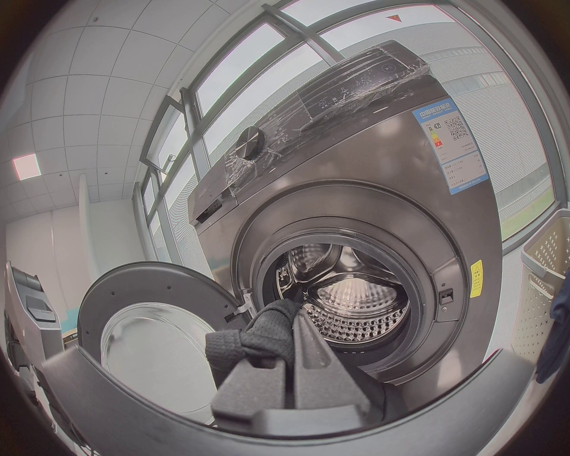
How do the spot at x=356, y=202 and the spot at x=189, y=159 compare, which is closer to the camera? -> The spot at x=356, y=202
I need to know if the spot at x=368, y=268 is closer than 29 centimetres to the camera. -> Nope
The spot at x=289, y=112 is less than 12 centimetres from camera, true? -> Nope
How far are the spot at x=356, y=202 and the spot at x=289, y=112 from each other? -> 16.8 centimetres
